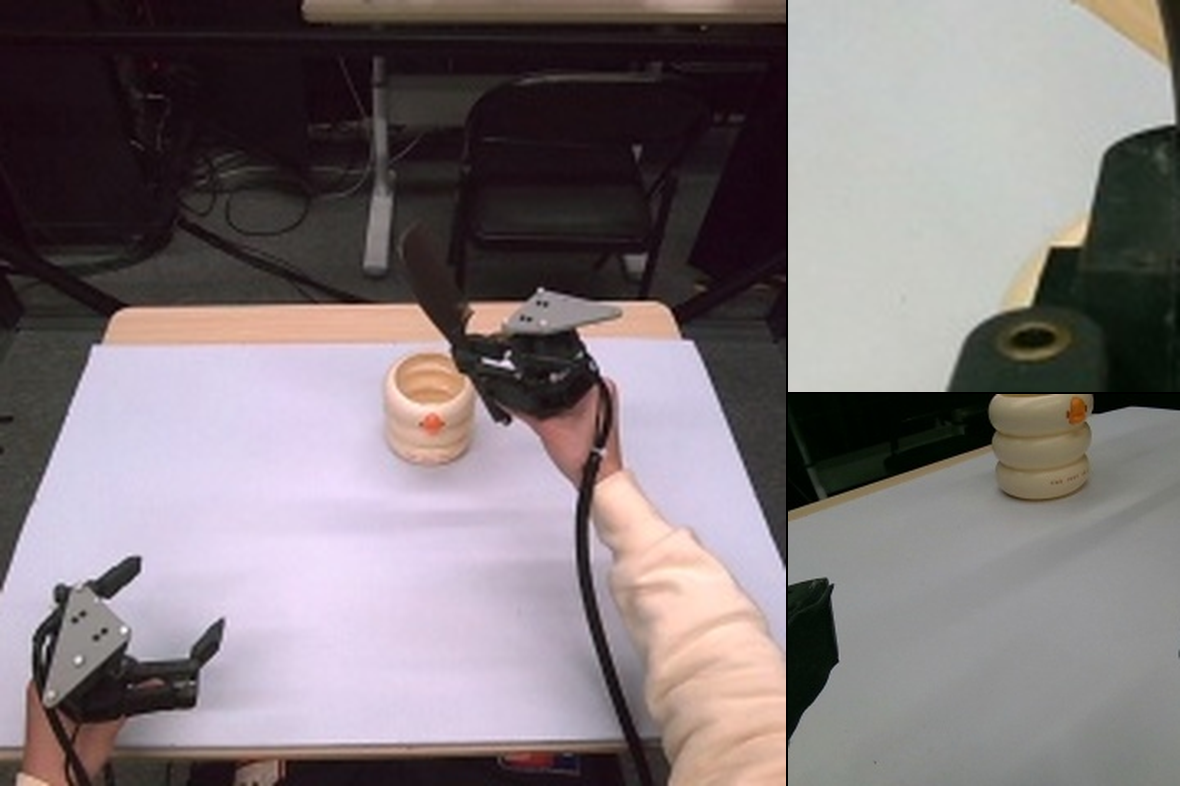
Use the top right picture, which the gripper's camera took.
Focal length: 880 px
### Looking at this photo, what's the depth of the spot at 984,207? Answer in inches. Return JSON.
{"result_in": 14.0}

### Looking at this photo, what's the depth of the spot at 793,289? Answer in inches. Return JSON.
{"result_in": 13.2}

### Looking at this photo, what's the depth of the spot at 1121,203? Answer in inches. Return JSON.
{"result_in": 3.4}

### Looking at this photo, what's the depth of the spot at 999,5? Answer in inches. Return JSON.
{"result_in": 18.1}

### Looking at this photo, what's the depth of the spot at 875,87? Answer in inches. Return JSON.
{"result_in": 16.3}

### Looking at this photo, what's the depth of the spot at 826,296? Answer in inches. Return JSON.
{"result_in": 13.0}

